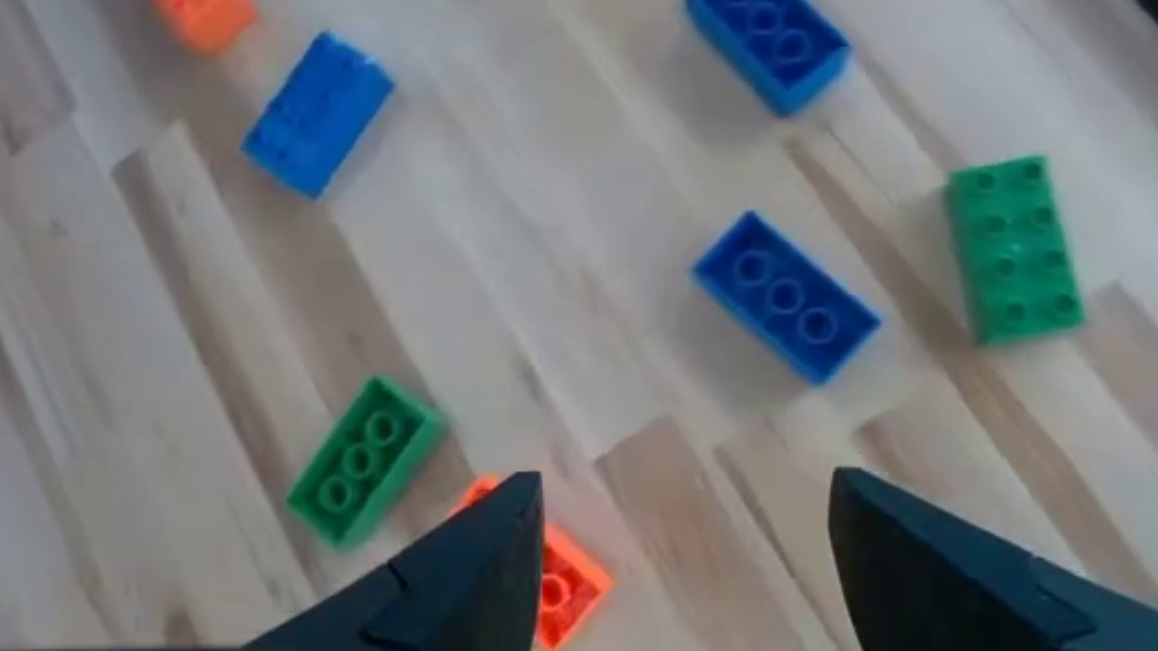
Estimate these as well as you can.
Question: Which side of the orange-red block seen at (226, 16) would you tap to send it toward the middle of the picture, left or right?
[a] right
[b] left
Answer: b

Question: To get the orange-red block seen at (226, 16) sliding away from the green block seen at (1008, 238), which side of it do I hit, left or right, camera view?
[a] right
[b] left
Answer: a

